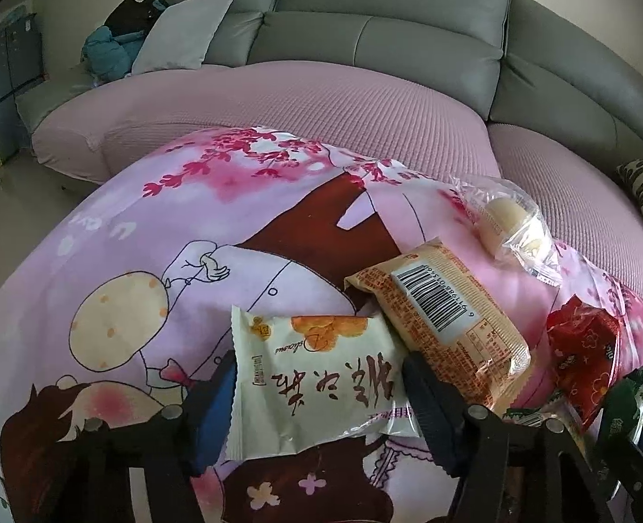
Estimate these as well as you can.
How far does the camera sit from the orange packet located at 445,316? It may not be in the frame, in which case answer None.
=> Close to 11.1 centimetres.
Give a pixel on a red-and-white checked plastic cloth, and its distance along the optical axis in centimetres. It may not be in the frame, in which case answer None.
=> None
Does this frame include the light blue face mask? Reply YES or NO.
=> NO
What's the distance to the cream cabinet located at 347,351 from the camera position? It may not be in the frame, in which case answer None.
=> None
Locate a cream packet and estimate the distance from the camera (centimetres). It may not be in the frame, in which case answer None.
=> 319,381, 10.2 centimetres
